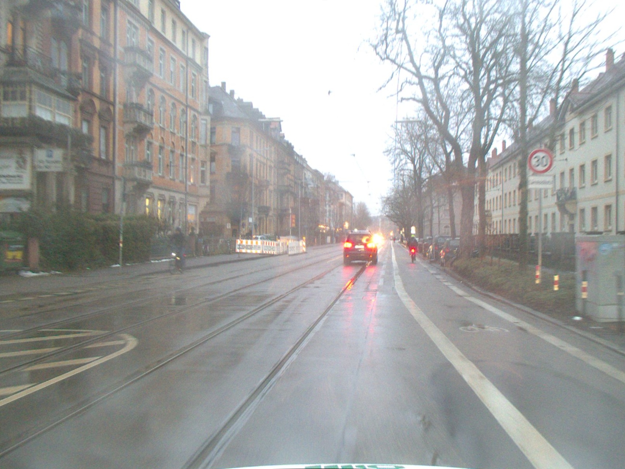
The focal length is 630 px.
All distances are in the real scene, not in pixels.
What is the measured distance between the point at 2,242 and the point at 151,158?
28.9 m

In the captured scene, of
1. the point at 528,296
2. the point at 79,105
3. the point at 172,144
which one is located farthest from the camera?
the point at 172,144

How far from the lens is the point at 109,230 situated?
28.0 meters

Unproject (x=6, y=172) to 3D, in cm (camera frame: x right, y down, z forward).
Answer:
(-1095, -212, 2274)

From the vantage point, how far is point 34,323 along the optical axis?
35.9 feet

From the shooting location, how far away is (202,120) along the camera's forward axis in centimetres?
6090

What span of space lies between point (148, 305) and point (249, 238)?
119 feet

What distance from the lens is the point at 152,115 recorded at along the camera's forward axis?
151 ft

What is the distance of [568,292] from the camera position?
13824mm

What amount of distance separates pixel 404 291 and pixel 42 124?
64.8 ft

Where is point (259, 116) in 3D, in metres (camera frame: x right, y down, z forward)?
(-4.22, -8.95, 50.15)

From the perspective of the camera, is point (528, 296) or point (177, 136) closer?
point (528, 296)

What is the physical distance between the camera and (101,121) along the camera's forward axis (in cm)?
4048

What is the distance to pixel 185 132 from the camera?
56.7 metres

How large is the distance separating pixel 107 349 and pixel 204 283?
138ft

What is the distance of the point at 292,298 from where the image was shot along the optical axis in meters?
50.8

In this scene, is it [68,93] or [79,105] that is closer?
[68,93]

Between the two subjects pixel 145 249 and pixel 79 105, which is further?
pixel 79 105

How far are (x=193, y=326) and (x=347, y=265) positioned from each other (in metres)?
23.6

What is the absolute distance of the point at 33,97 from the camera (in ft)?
95.9

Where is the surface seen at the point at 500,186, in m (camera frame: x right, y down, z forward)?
(4.59, -1.12, 15.33)

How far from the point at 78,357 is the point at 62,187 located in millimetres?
30788

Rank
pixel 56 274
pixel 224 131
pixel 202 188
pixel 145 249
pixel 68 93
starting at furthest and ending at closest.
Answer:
1. pixel 224 131
2. pixel 202 188
3. pixel 68 93
4. pixel 145 249
5. pixel 56 274
